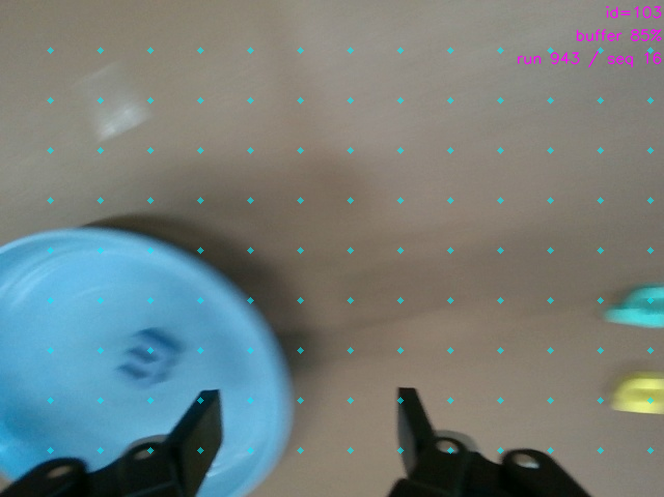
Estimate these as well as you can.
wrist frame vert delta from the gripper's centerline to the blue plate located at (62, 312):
2.0 cm up
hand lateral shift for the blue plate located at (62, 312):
15.2 cm to the left
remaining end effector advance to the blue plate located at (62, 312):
7.5 cm
